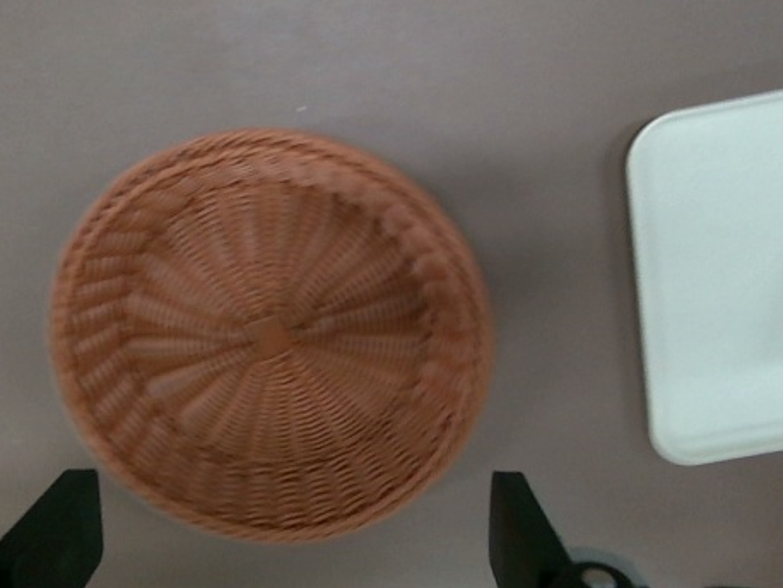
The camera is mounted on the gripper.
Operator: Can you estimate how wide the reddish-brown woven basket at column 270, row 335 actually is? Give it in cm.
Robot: I'd say 28.9cm.
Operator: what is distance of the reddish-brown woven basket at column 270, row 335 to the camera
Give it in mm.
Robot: Around 481mm.
